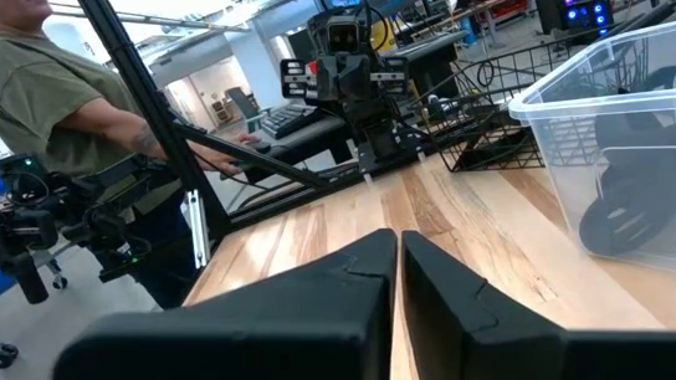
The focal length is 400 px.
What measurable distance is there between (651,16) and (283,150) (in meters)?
0.802

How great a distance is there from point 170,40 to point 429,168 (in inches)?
201.01

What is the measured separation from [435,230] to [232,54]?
5128 mm

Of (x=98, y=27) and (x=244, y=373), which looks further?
(x=98, y=27)

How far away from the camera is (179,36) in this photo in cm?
495.3

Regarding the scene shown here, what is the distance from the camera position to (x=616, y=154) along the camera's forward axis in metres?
0.273

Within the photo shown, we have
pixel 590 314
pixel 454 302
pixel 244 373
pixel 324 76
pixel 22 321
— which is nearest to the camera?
pixel 244 373

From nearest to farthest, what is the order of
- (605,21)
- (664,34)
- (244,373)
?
(244,373)
(664,34)
(605,21)

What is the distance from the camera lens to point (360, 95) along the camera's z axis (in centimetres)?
57.2

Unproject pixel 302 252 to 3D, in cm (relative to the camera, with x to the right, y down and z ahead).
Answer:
(-5.1, 9.2, 60.0)

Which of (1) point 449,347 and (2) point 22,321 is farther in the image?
(2) point 22,321

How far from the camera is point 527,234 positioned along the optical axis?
41.2 centimetres

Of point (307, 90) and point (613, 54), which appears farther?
point (307, 90)

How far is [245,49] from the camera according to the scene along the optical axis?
5.096 m

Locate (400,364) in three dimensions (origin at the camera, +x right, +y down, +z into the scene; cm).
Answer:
(5.2, 14.2, 32.9)

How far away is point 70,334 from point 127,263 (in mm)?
2730

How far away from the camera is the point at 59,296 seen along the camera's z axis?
3808 millimetres

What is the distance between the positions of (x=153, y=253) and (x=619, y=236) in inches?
32.31

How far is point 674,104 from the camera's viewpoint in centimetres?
21.7

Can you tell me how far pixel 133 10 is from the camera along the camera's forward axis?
4.753m

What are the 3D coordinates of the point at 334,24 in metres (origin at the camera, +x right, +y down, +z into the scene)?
(-0.004, -0.240, 0.576)

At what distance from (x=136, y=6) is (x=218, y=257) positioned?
5076 millimetres

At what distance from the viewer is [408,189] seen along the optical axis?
2.122 ft
